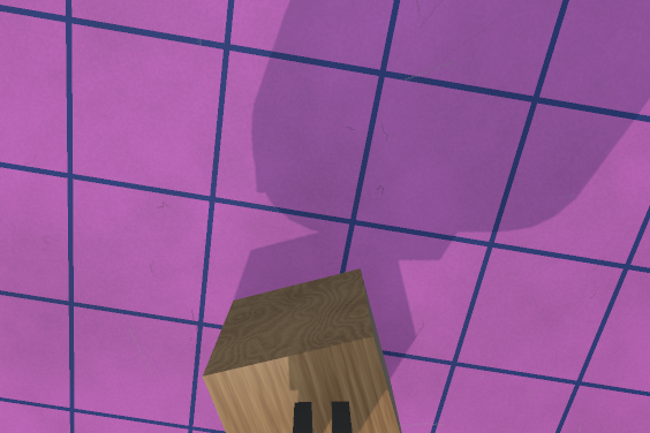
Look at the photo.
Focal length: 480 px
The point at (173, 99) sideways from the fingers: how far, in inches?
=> Left 1.6 in.
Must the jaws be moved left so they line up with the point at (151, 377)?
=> Yep.
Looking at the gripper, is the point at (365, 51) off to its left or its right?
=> Right.
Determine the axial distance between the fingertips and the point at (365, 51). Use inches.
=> 1.7 in.
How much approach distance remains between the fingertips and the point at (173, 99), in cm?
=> 4.4 cm.
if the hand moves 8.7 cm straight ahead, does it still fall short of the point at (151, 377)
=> Nope.
